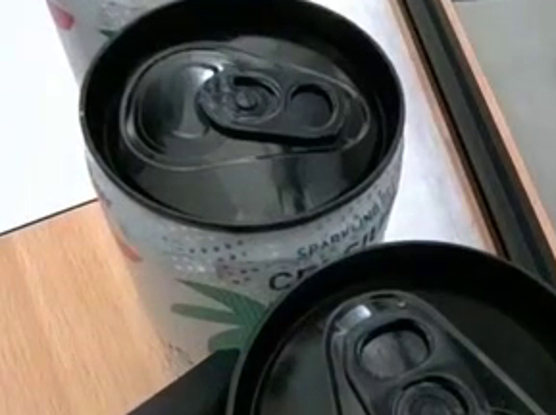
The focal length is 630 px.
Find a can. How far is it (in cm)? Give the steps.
Position in the image: (245, 100)
Edge pixels: (108, 216), (400, 92)
Apparent size = √((400 - 108)² + (216 - 92)²) = 317 px
Real size ≈ 5.4 cm
Distance from the camera = focal length · real size / apparent size = 630 · 5.4 / 317 = 10.7 cm
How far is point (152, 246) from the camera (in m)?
0.10
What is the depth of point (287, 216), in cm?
9.7
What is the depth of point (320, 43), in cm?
11.7
